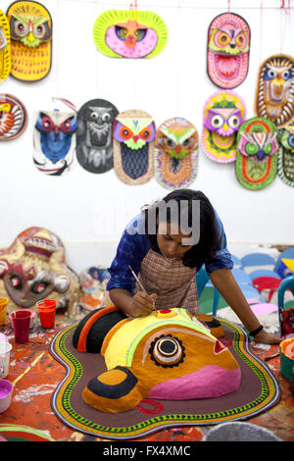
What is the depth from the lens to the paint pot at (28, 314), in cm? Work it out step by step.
Edges: (8, 317), (35, 317)
Physical size parallel to the image plane ≈ 12.4 cm
Apparent size = 35 − 8 = 27 px
Focal length ≈ 360 px
Depth = focal length × physical size / apparent size = 360 × 12.4 / 27 = 165.3 cm
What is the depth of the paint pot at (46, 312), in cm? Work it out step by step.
Edges: (46, 299), (46, 329)
Physical size parallel to the image plane ≈ 13.9 cm
Apparent size = 329 − 299 = 30 px
Depth = focal length × physical size / apparent size = 360 × 13.9 / 30 = 166.8 cm
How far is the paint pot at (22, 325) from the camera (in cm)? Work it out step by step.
Edges: (21, 310), (21, 344)
Physical size parallel to the image plane ≈ 14.8 cm
Apparent size = 344 − 310 = 34 px
Depth = focal length × physical size / apparent size = 360 × 14.8 / 34 = 156.7 cm
